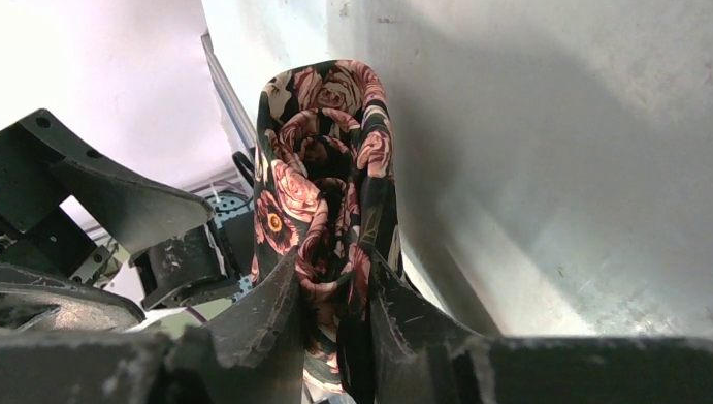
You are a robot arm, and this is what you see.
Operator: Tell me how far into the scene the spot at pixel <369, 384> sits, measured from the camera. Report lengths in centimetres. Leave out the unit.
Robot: 11.9
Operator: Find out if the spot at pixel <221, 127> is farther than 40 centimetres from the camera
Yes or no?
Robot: Yes
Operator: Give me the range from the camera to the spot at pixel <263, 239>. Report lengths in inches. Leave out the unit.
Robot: 6.3
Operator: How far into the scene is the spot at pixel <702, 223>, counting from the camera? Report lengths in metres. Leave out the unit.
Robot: 0.078
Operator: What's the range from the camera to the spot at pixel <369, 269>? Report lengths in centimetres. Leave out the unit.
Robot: 12.0
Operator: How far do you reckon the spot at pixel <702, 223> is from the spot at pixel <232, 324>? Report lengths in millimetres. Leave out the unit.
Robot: 84
